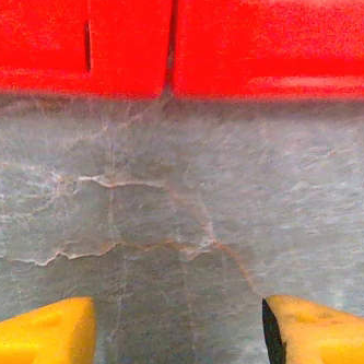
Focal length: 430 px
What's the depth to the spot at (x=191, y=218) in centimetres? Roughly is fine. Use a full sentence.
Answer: The spot at (x=191, y=218) appears at a camera distance of 12 cm.
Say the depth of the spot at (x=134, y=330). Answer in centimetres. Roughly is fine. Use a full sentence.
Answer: The camera sees the spot at (x=134, y=330) at a depth of 12 cm.
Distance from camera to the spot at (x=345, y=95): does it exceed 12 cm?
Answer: no
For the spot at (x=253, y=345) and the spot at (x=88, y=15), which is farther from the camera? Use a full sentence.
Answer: From the camera's viewpoint, the farther of the spot at (x=253, y=345) and the spot at (x=88, y=15) is the spot at (x=253, y=345).
